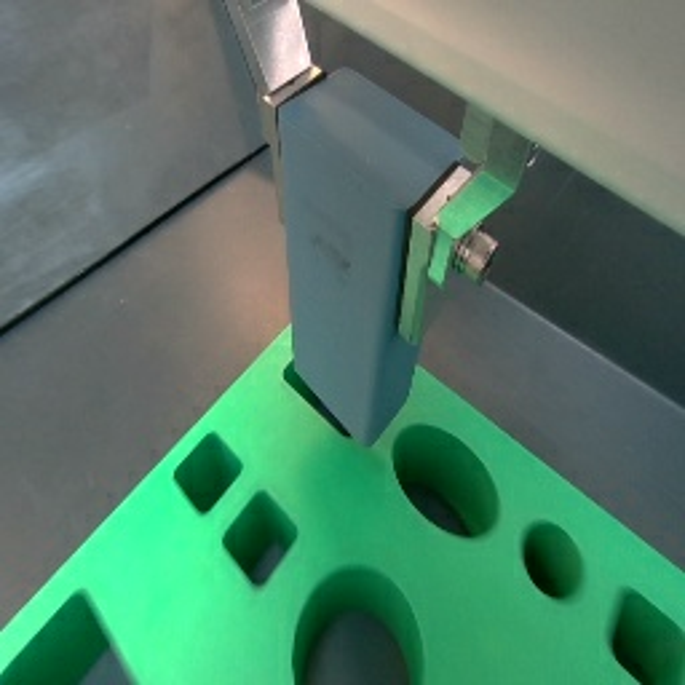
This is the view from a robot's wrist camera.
What's the as-the-crow-flies distance from the spot at pixel <309, 151> to the spot at pixel <279, 105>? (Unit: cm)
1.6
Please tell me the depth of the spot at pixel <279, 105> as seen from the camera. (Unit: cm)
12.9
Compute the depth of the spot at pixel <145, 654> in camera coordinates. (Unit: cm)
16.9
Give me the depth of the spot at pixel <309, 151>. (Unit: cm)
12.5
How far is the spot at pixel <228, 148> from where the picture was taken? (Unit: cm)
44.1
